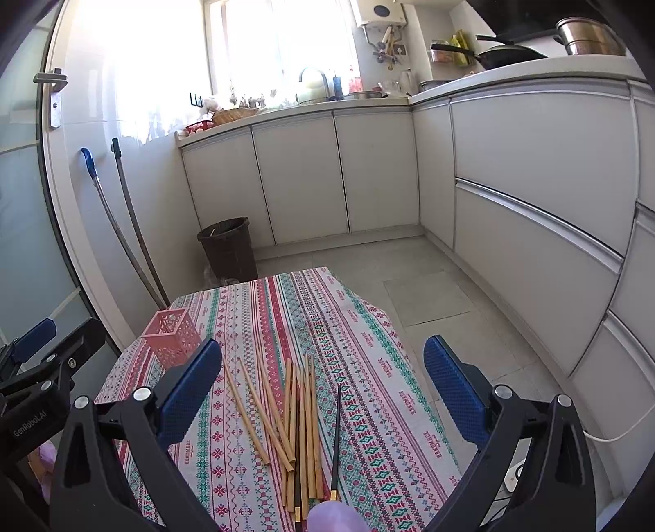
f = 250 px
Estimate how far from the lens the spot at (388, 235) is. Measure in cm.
137.1 cm
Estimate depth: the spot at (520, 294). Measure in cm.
57.9 cm
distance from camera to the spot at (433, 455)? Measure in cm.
21.3 cm
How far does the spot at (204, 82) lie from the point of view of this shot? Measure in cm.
133.2 cm
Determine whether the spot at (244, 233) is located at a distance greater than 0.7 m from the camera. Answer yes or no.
yes
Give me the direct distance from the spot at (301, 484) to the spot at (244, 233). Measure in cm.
103.6 cm
